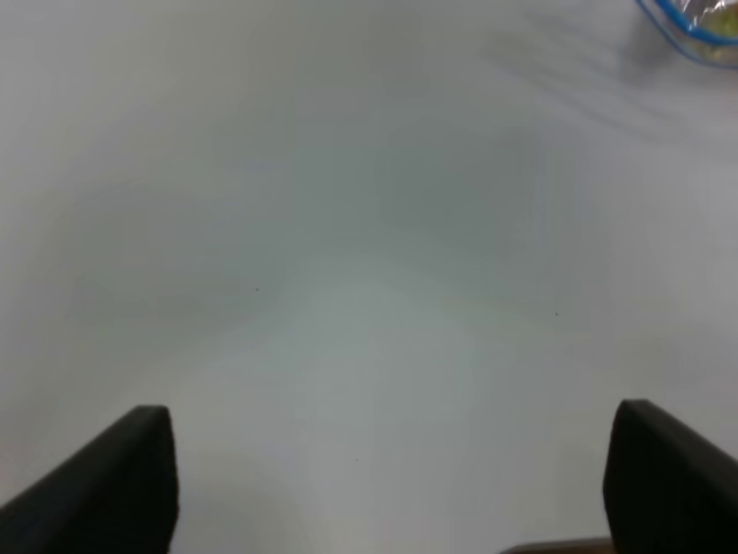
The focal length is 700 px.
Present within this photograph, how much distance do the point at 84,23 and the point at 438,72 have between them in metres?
0.287

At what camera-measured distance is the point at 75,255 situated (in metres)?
0.427

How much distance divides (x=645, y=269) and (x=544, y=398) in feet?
0.377

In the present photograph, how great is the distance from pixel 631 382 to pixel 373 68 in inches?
11.94

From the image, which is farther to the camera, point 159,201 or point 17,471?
point 159,201

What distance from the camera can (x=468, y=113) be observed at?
0.513 meters

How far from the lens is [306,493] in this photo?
0.341 metres

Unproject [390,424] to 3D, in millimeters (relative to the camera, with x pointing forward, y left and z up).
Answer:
(363, -12, -78)

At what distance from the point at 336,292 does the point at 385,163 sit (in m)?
0.114

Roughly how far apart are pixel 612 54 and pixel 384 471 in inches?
15.28

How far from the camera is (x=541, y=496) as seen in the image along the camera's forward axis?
342mm

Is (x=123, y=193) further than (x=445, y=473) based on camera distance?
Yes

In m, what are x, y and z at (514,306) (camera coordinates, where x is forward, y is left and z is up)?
(0.410, -0.086, -0.020)

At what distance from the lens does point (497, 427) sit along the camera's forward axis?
1.193ft

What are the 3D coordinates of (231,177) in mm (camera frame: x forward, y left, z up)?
(470, 91, 64)

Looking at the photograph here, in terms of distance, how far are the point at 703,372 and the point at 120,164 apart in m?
0.382

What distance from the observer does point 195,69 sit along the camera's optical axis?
53.7 cm

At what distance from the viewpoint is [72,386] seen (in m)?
0.373

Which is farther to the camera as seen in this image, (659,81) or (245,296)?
(659,81)

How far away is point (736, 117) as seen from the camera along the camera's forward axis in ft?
1.691

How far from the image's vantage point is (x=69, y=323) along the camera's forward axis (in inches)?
15.61
